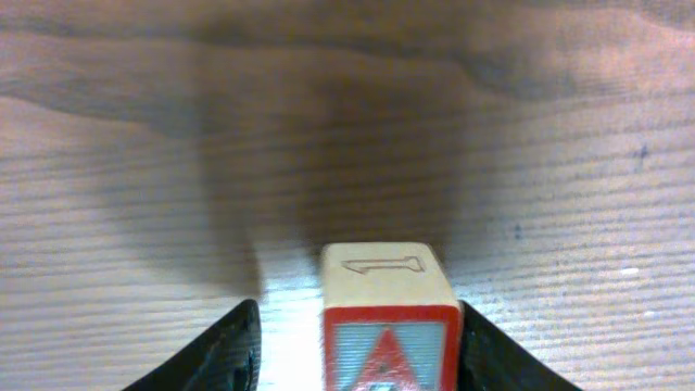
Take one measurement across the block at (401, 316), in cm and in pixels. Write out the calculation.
Physical size ~ 2.9 cm
Opposite edges: (323, 316), (462, 316)
Apparent size = 462 - 323 = 139 px
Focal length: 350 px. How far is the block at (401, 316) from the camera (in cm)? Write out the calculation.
Distance = focal length * physical size / apparent size = 350 * 2.9 / 139 = 7.3 cm
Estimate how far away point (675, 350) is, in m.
0.114
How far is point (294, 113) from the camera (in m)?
0.089
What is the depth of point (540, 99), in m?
0.090
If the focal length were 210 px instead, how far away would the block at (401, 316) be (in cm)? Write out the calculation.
Distance = focal length * physical size / apparent size = 210 * 2.9 / 139 = 4.4 cm
